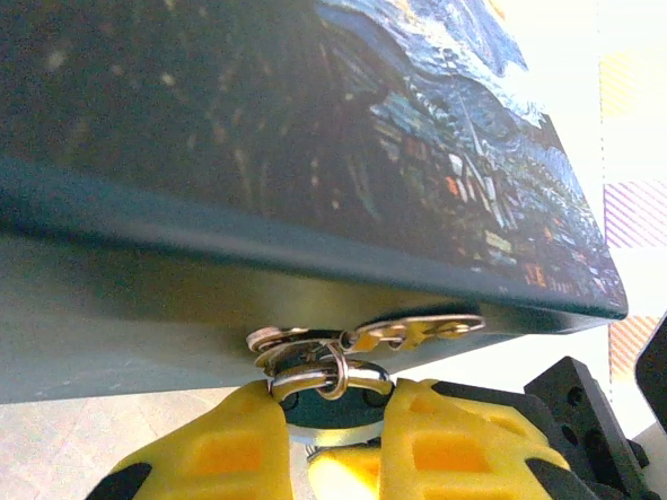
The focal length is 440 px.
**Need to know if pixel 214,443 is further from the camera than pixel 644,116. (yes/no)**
no

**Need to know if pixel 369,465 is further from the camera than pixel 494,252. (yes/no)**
yes

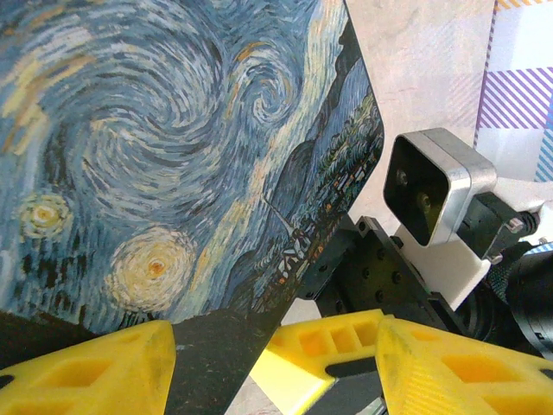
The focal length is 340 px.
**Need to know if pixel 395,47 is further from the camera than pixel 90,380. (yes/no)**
yes

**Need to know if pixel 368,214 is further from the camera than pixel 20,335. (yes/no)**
yes

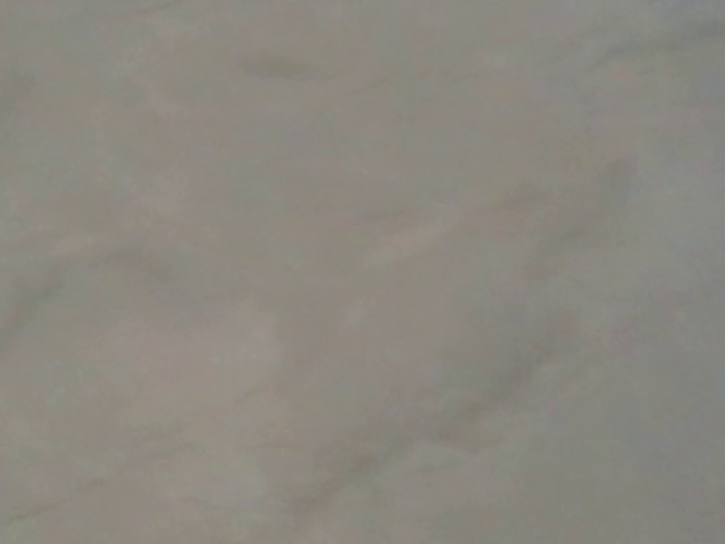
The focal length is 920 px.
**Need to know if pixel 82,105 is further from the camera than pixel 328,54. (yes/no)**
no

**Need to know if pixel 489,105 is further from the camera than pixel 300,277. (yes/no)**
yes

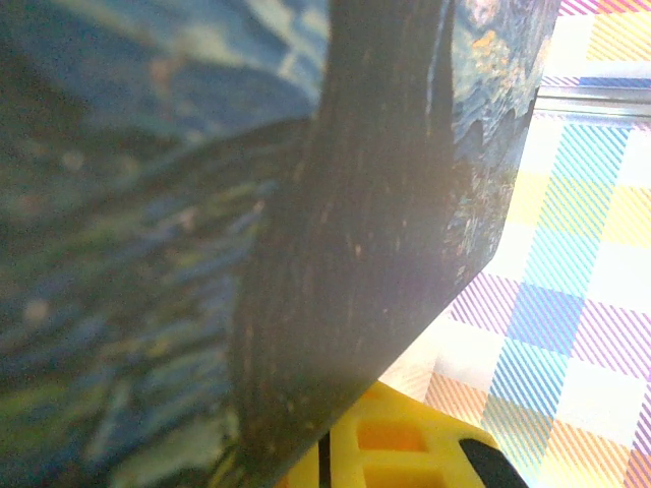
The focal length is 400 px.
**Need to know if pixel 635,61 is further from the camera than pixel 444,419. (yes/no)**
yes

